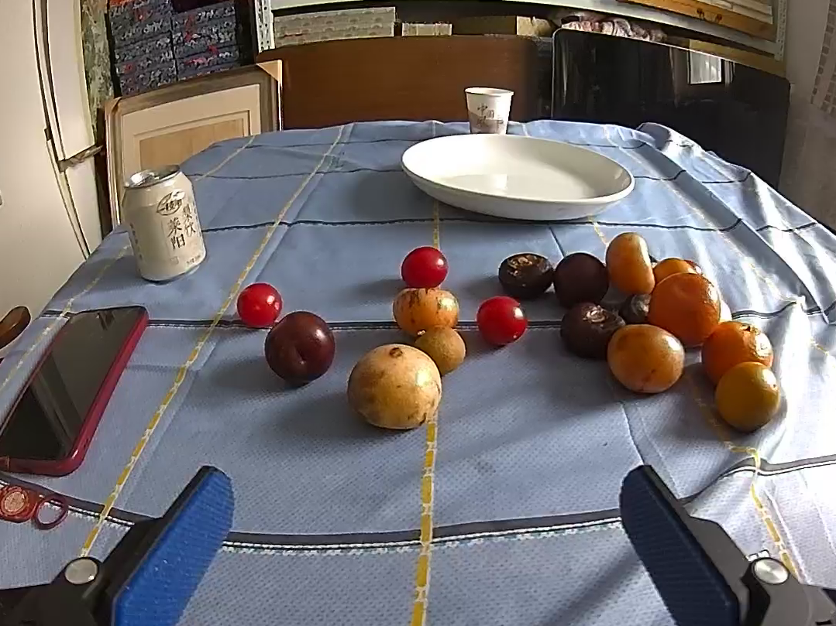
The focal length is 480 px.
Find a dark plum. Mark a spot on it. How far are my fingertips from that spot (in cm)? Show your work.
Where the fingertips would meet: at (424, 464), depth ≈ 13.1 cm
Dark plum: at (299, 346), depth ≈ 25.1 cm
Forward = object depth − fingertip depth = 25.1 − 13.1 = 12.0 cm
Right of the fingertips ≈ -6.8 cm
Down from the fingertips ≈ -3.1 cm
Straight-line distance = √(forward² + right² + down²) = √(12.0² + (-6.8)² + (-3.1)²) = 14.1 cm
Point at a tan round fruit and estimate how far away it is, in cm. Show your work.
Location: (395, 387)
Edge pixels: (347, 387), (442, 387)
Size in pixels = 442 − 347 = 95 px
True size ≈ 4.6 cm
Distance from the camera = focal length × true size / size in pixels = 480 × 4.6 / 95 = 23.2 cm
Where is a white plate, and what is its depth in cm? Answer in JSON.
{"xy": [517, 176], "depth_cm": 54.3}
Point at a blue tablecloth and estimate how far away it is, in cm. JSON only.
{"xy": [510, 604], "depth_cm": 14.7}
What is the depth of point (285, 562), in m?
0.168
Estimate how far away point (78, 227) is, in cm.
126.9
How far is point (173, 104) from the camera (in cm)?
125.3
